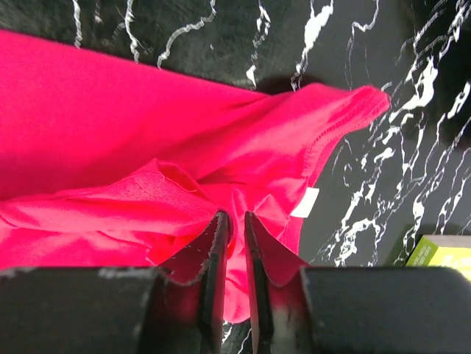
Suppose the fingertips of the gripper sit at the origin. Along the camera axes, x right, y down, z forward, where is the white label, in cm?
(5.5, 0.5, 8.8)

